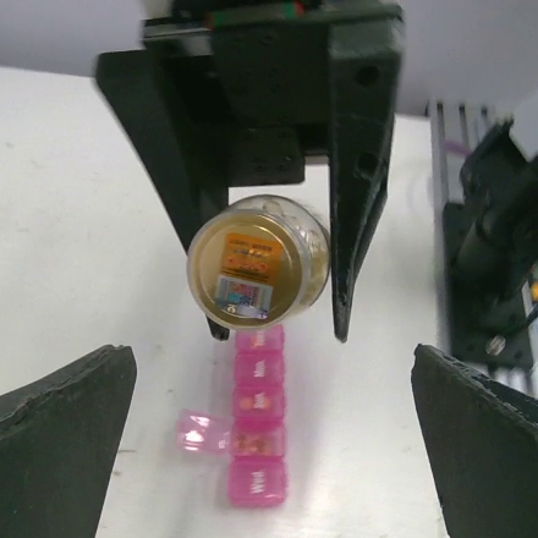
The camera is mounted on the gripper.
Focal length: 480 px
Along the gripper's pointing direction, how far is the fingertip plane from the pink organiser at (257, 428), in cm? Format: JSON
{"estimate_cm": 6.8}
